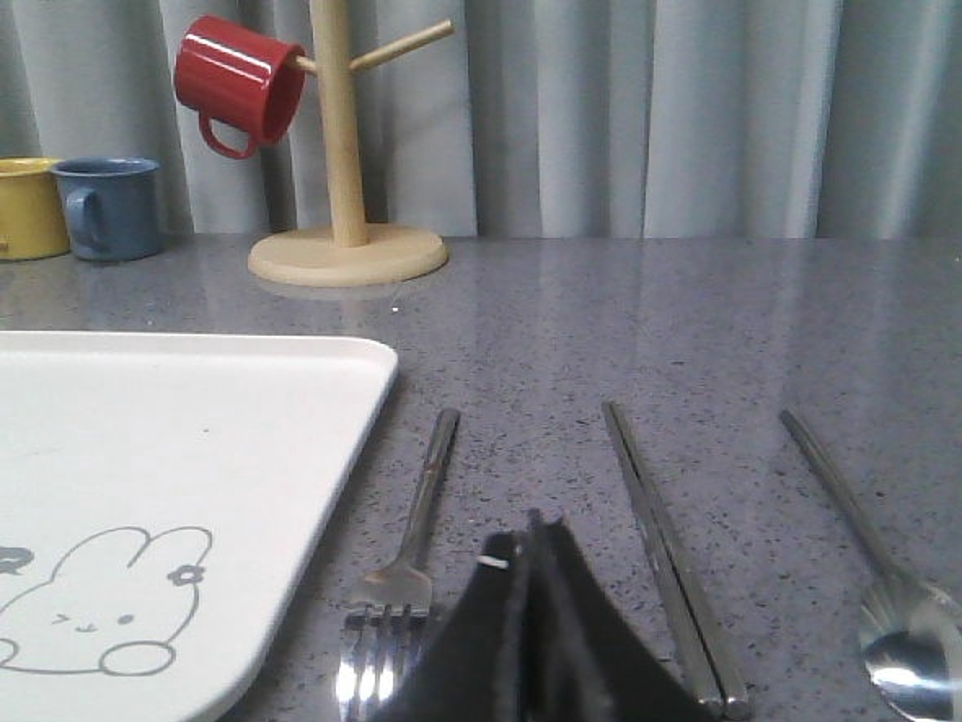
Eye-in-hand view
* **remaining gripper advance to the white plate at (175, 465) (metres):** 0.199
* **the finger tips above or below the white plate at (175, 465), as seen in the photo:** below
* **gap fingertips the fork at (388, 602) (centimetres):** 13.7
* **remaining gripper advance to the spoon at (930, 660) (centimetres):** 8.7
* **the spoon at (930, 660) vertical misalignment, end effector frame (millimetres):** down: 85
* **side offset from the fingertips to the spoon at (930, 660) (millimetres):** right: 112
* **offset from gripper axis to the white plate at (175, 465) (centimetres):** left: 14.5, then down: 8.1
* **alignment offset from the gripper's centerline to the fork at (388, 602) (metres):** left: 0.042, then down: 0.079
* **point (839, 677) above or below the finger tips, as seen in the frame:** below
